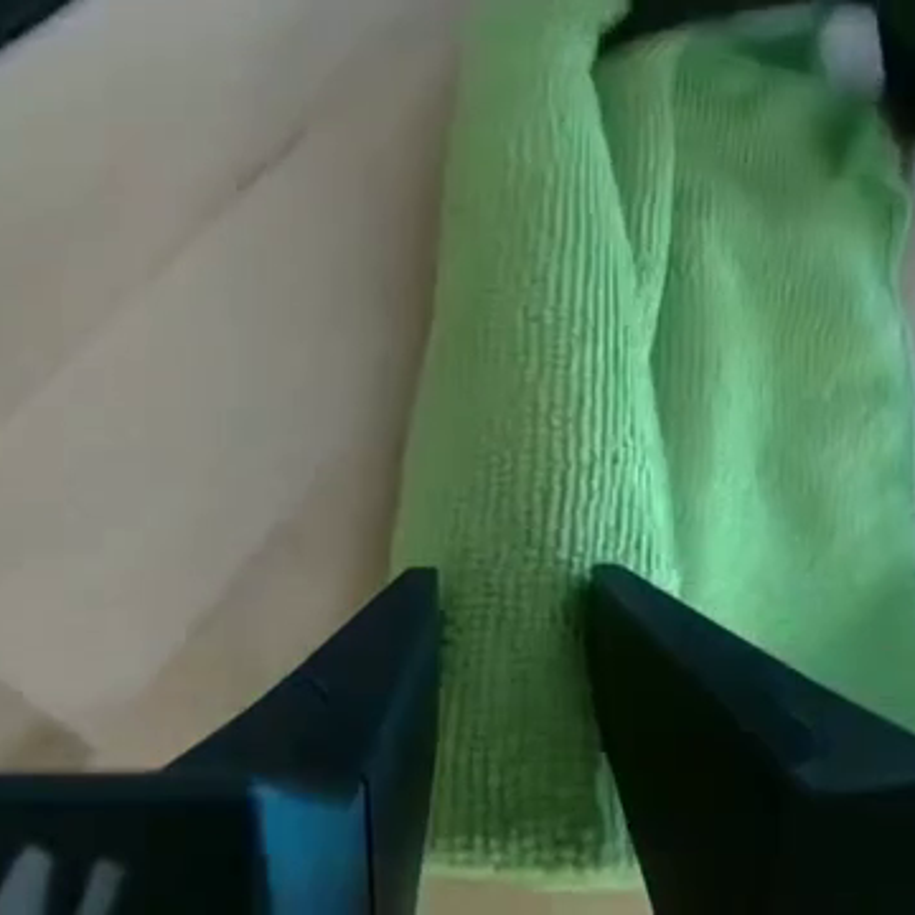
Q1. quick check: the towel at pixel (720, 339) left or right of the tool tip
Answer in JSON.
A1. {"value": "right"}

Q2. How far from the camera would you say the towel is, in cm? Round it. Answer in JSON.
A2. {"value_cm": 17}

Q3. How much do I need to move up or down, in my own frame, to center the gripper on the towel, in cm? Round it. Answer in JSON. Use signs: + is up.
A3. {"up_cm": 2}

